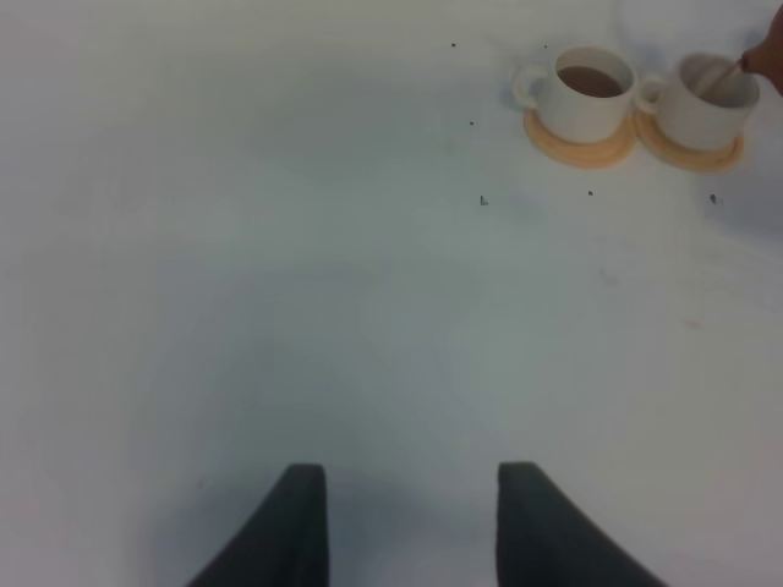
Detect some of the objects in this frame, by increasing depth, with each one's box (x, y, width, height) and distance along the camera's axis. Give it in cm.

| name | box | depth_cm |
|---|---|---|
| white cup | [635, 54, 125, 98] | 44.4 |
| white cup | [513, 46, 124, 97] | 44.8 |
| round wooden coaster | [524, 110, 112, 59] | 46.9 |
| round wooden coaster | [634, 111, 110, 63] | 47.7 |

